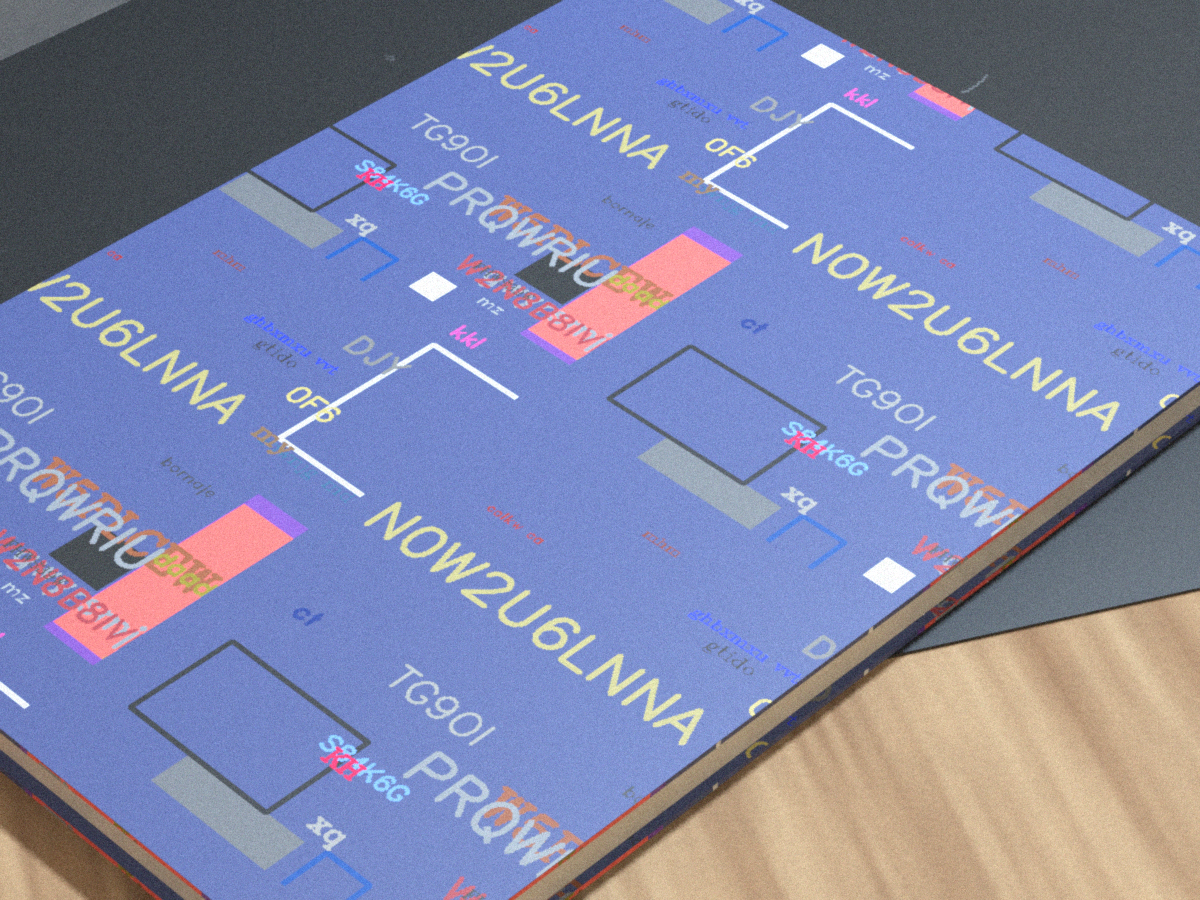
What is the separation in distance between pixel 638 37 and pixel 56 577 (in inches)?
6.26

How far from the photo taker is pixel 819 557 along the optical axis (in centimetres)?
45.8

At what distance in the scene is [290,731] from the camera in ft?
1.410

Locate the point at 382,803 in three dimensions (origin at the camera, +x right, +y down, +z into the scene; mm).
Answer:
(-28, 45, 420)

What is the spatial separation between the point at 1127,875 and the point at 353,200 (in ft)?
0.557

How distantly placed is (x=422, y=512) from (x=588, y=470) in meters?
0.025

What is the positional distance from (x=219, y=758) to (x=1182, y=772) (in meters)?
0.129

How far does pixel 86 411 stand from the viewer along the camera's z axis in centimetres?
47.8

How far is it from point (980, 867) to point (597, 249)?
129 mm

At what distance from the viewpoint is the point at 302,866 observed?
412mm

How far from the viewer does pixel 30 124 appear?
0.548 metres

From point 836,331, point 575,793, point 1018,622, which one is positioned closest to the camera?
point 575,793

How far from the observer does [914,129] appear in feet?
1.765

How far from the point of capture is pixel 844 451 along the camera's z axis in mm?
476

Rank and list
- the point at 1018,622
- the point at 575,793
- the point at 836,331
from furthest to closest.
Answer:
the point at 836,331
the point at 1018,622
the point at 575,793

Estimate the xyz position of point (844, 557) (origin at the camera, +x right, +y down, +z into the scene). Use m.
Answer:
(0.034, 0.015, 0.458)

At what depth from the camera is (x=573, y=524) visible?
462 mm

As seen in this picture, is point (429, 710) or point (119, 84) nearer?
point (429, 710)

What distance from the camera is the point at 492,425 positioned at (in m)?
0.478

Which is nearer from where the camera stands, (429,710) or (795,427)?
(429,710)

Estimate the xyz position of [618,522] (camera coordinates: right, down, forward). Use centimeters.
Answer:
(0.3, 1.0, 46.3)

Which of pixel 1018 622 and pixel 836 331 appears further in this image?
pixel 836 331

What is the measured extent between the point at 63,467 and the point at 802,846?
0.120 metres
